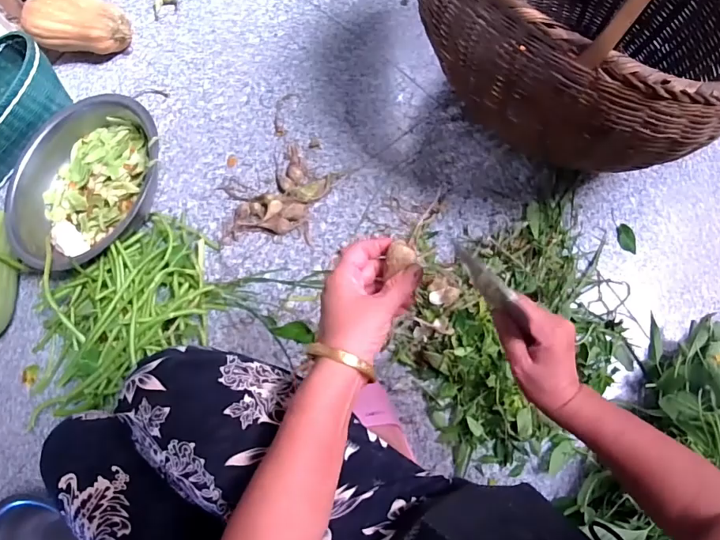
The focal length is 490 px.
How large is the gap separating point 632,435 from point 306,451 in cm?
27.3

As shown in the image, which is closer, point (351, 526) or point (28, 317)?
point (351, 526)

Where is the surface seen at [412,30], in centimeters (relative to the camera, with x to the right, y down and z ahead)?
(10.4, -46.2, 84.6)

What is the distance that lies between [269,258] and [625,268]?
1.924 feet

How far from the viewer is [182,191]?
2.633 ft

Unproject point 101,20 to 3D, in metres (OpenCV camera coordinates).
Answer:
(-0.507, -0.529, 0.792)

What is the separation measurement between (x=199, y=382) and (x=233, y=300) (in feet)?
1.290

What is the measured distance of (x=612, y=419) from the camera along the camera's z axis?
363 mm

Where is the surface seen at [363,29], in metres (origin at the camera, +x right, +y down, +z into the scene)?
(0.013, -0.468, 0.856)

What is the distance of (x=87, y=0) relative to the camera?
790 millimetres

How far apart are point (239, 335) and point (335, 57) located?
0.530 metres

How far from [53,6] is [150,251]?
61.2 centimetres

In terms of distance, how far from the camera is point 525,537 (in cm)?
31.0

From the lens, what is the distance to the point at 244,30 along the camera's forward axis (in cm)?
87.7

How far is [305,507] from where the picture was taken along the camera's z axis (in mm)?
300

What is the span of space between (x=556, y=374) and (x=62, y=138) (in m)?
0.893

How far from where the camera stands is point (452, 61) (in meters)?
0.567

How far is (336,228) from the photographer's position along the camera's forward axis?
76.9 centimetres

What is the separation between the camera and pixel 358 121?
80.9 cm
